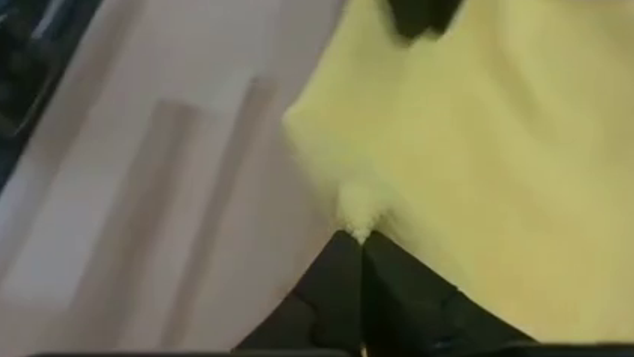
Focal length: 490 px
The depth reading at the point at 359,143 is 24 cm.
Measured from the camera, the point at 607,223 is 23 cm away.
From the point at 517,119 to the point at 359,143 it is 8 cm.
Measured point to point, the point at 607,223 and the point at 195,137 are 20 cm apart.
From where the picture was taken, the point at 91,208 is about 23 cm away.
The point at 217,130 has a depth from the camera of 25 cm.
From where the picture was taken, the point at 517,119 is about 25 cm away.
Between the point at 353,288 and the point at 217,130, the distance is 18 cm.
